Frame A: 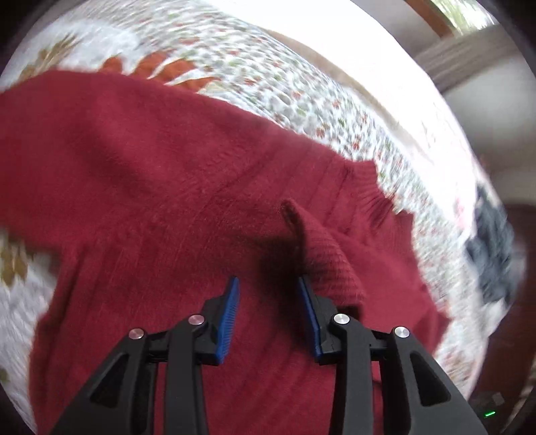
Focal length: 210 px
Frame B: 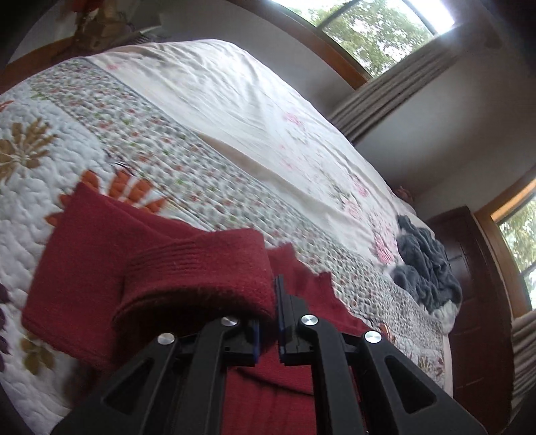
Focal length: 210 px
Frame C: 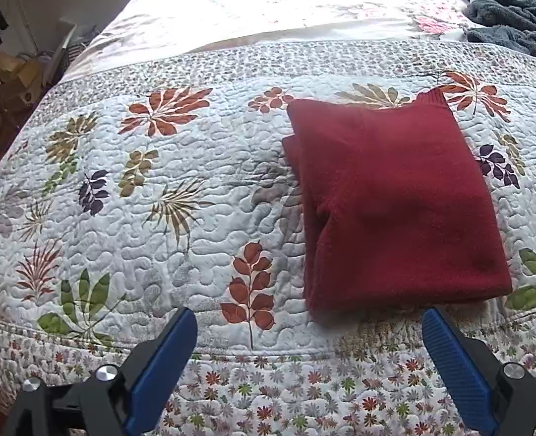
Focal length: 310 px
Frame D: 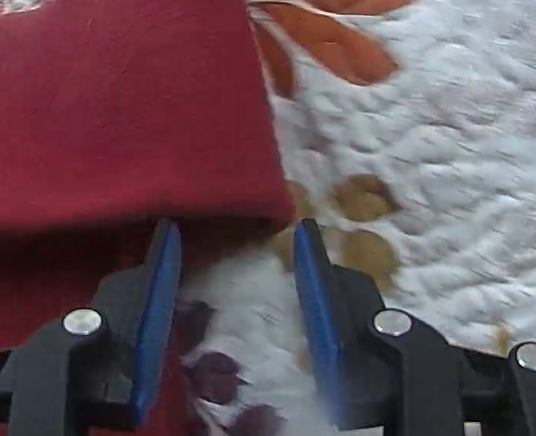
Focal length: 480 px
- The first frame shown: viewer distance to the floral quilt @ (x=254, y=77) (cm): 18.6
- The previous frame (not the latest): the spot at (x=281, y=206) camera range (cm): 37.0
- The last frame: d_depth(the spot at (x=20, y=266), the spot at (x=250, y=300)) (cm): 3.7
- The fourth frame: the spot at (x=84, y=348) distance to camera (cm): 7.7
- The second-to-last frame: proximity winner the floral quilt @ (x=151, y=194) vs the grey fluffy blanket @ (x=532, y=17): floral quilt
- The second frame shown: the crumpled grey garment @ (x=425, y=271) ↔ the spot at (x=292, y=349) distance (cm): 97.7
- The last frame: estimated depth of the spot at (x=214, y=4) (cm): 18.1
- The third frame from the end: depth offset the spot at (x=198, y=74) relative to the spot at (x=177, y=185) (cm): 19.7
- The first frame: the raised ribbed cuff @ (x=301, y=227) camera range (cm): 13.1
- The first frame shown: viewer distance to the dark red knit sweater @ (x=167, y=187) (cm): 12.4
